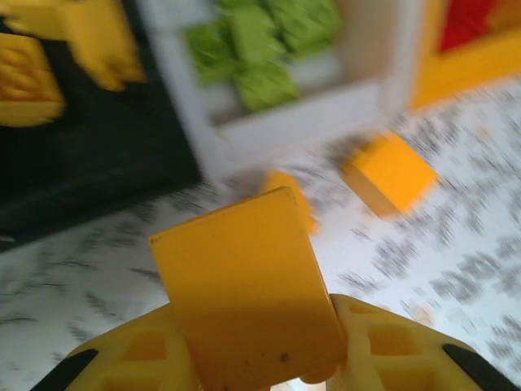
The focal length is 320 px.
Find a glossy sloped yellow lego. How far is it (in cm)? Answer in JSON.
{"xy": [259, 326], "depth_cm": 6.9}
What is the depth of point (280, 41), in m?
0.192
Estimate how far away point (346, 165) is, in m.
0.187
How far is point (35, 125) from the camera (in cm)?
19.8
